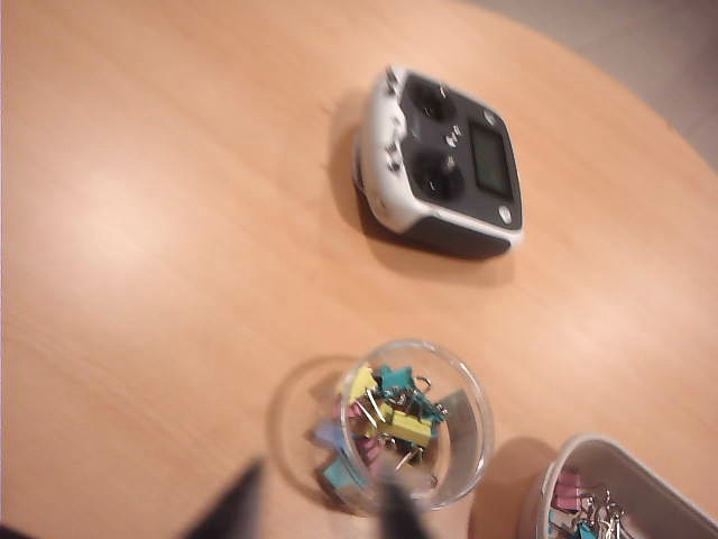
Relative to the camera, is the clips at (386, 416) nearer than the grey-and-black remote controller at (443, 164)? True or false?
true
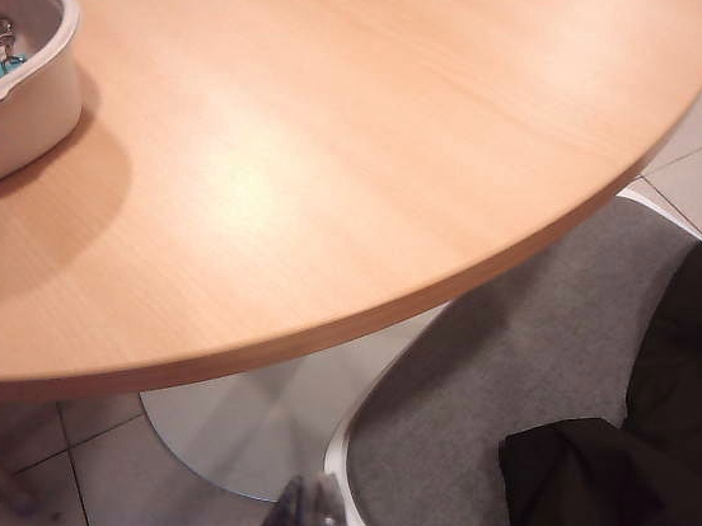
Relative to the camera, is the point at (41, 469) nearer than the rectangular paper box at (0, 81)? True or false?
false
